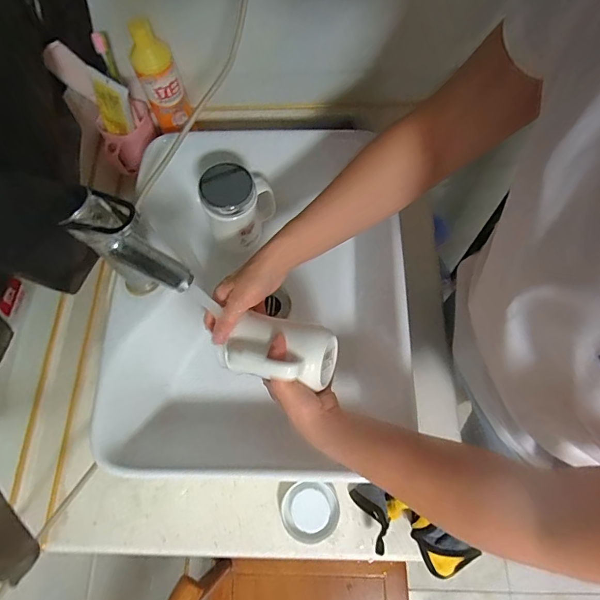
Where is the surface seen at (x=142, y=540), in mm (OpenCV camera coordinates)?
(-207, 317, 543)

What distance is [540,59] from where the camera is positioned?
28.2 cm

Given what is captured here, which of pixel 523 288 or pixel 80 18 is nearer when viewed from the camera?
pixel 523 288

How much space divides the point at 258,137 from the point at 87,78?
268 mm

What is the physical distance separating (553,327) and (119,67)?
2.296 feet

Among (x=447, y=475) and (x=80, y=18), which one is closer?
(x=447, y=475)

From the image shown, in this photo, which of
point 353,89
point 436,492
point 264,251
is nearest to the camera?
point 436,492

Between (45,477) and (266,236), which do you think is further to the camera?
(266,236)

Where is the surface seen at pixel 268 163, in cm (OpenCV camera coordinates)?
(-5.0, -21.3, 64.3)

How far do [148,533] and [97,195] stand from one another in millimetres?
437

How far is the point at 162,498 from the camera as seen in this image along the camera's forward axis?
1.827 ft

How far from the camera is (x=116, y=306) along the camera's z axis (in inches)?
20.53

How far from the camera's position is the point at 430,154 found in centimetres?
41.2

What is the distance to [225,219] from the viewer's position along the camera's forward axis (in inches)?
21.89

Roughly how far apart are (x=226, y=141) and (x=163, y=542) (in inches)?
22.37

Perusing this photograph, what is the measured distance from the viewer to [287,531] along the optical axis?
0.531 meters

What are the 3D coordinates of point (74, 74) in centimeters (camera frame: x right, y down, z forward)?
(-32.7, -32.7, 59.8)

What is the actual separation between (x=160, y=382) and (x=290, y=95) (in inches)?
20.24

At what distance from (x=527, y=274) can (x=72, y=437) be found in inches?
23.40

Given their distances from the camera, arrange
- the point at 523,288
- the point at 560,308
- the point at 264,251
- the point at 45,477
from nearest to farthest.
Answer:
the point at 560,308 < the point at 523,288 < the point at 264,251 < the point at 45,477

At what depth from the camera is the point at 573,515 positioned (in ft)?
0.883

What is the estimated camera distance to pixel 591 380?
245mm

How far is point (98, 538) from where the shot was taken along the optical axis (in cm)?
54.3
